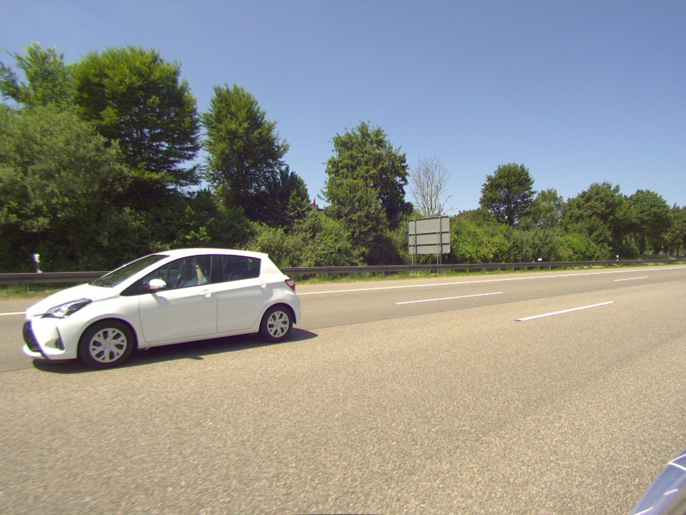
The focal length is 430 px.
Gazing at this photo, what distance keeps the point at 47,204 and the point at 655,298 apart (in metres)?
23.5

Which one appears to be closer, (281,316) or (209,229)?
(281,316)

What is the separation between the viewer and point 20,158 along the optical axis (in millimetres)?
19147

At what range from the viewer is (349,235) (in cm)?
2996

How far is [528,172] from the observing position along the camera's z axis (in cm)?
4755

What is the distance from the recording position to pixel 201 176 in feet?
91.6

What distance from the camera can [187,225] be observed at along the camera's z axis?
73.0ft

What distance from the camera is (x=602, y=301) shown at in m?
13.1

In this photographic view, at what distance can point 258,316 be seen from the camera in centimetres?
675

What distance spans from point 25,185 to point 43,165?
114cm

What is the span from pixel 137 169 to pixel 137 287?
1707 cm

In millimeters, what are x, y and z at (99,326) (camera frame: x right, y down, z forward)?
(-3289, 890, 5728)

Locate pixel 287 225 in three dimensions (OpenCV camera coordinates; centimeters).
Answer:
(-368, -201, 2816)

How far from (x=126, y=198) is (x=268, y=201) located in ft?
32.1

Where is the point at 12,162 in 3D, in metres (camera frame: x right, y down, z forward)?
(-14.63, -4.04, 18.68)

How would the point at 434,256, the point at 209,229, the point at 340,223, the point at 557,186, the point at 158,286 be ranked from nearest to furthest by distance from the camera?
the point at 158,286 → the point at 209,229 → the point at 340,223 → the point at 434,256 → the point at 557,186

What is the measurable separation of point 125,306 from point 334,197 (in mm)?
27013

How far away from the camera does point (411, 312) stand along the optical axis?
10.4 m

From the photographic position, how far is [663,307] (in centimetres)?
1197

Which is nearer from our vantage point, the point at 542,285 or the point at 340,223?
the point at 542,285

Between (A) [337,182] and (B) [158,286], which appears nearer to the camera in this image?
(B) [158,286]

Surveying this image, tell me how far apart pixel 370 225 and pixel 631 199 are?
60.6m

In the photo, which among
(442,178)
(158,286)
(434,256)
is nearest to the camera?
(158,286)
